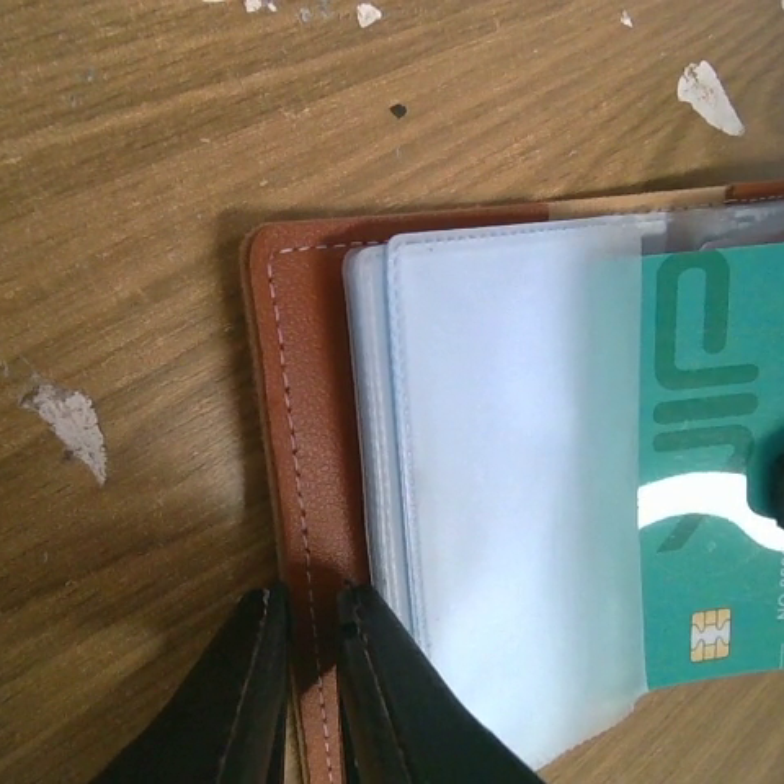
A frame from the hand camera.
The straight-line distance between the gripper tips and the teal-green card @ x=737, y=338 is 9.1 centimetres.
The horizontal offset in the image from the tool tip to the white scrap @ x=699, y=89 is 7.7 centimetres right.
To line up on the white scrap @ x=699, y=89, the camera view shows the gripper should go up.
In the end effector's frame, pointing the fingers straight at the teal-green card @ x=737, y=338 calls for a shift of 7.6 centimetres right and 3.2 centimetres up.
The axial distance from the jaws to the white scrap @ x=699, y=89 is 7.0 centimetres.
